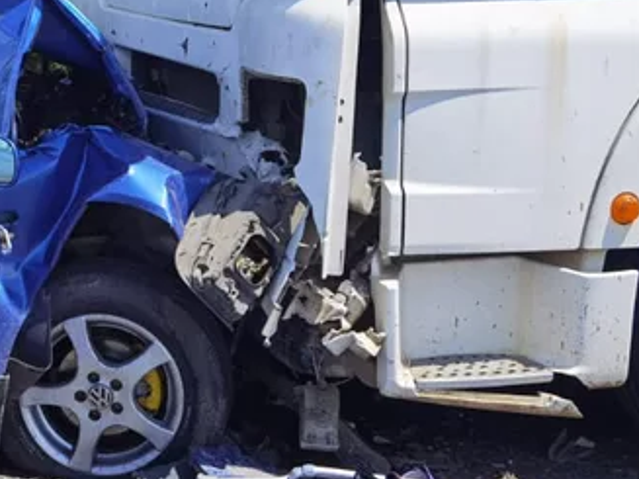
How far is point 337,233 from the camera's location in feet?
14.0

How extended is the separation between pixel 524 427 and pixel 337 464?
91 cm

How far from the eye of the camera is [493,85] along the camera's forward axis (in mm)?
4321

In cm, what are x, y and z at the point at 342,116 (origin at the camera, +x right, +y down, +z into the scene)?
(6, -35, 417)

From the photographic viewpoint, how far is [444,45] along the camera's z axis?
4.26 metres

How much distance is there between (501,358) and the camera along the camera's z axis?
4604 mm

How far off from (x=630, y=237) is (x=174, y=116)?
5.20 feet

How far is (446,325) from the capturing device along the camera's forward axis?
4.52m

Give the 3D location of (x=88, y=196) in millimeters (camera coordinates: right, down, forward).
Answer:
(-710, -131, 4383)

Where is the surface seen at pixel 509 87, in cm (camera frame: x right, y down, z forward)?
(55, -45, 434)

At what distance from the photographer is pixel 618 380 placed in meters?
4.63

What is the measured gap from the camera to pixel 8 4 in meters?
5.09

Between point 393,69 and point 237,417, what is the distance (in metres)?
1.49

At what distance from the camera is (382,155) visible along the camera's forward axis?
4324mm

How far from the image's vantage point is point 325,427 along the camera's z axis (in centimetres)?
463

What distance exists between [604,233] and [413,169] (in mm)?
643
